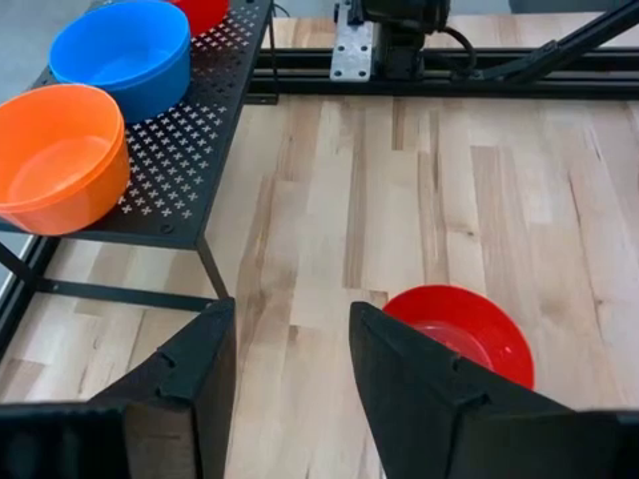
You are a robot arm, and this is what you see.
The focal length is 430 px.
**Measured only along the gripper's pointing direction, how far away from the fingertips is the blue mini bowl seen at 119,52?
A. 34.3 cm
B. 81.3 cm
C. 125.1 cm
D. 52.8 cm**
A

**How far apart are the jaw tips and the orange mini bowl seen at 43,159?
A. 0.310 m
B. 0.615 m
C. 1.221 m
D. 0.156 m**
A

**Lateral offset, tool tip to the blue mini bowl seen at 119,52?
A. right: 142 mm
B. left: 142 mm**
B

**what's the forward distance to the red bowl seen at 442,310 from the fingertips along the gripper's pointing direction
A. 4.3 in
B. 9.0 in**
B

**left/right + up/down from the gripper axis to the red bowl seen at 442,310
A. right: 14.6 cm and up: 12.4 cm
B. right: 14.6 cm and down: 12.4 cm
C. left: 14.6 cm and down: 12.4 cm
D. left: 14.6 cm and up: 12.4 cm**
B

